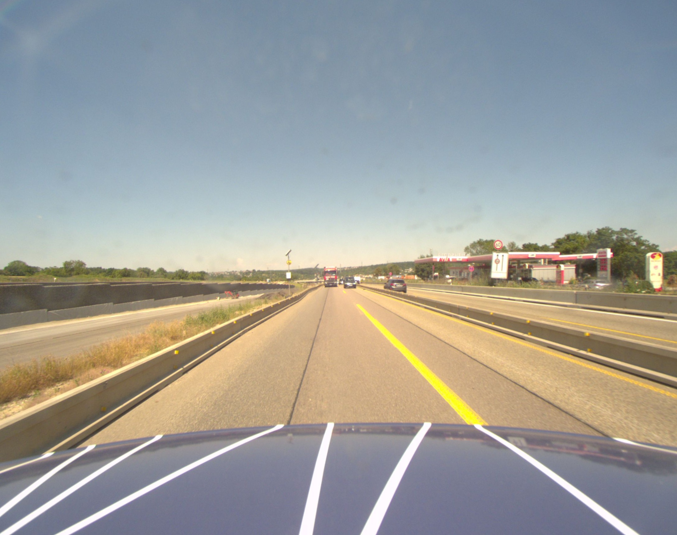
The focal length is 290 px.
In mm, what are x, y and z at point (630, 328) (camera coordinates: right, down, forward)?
(8936, 1875, 8957)

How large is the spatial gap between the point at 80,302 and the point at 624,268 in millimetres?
97135

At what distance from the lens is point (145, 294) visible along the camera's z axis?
51.0 m

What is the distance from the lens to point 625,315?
459 inches

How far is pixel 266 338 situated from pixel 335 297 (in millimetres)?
15802

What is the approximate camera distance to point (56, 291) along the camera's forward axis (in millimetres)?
34754

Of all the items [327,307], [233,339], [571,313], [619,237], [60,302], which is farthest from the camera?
[619,237]

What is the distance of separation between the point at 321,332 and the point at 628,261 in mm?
74643

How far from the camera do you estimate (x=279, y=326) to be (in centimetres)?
1020

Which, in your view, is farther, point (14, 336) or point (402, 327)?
point (14, 336)

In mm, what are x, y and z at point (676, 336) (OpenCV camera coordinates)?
(8944, 1825, 7761)

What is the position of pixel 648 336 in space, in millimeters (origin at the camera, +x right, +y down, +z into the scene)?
(8154, 1832, 7696)

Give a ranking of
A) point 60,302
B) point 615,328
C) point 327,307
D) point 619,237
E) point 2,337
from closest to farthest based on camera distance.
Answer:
point 615,328, point 327,307, point 2,337, point 60,302, point 619,237

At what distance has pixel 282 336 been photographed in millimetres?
8383

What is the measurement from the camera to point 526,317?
11.4 m

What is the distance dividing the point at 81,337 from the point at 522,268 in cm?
6010

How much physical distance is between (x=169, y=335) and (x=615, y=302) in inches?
713

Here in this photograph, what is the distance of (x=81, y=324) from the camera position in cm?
2964

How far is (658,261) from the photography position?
28.4 meters

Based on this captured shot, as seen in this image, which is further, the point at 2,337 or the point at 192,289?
the point at 192,289

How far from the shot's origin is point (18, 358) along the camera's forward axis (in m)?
14.7

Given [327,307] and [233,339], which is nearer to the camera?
[233,339]

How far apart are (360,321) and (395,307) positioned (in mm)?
4689
